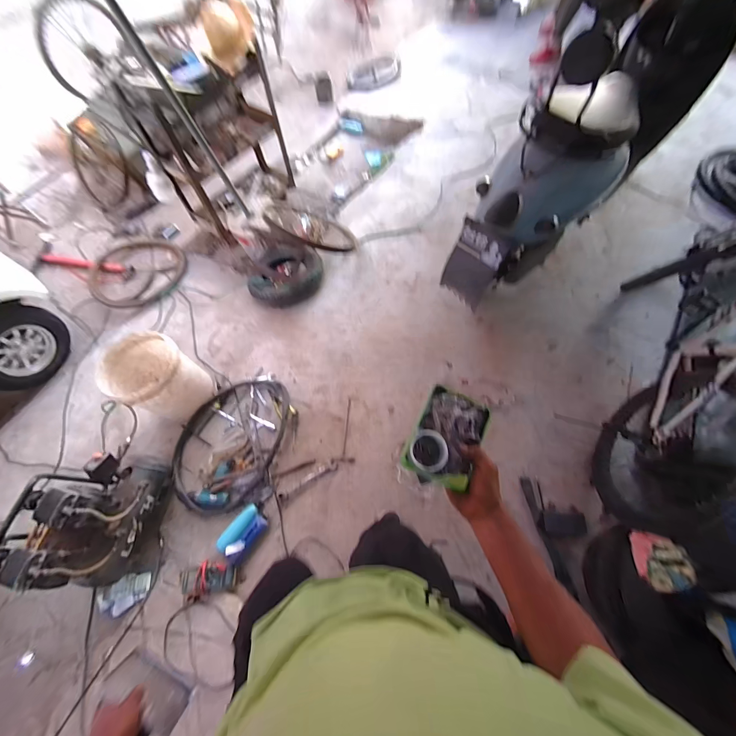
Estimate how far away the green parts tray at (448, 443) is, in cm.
54.1
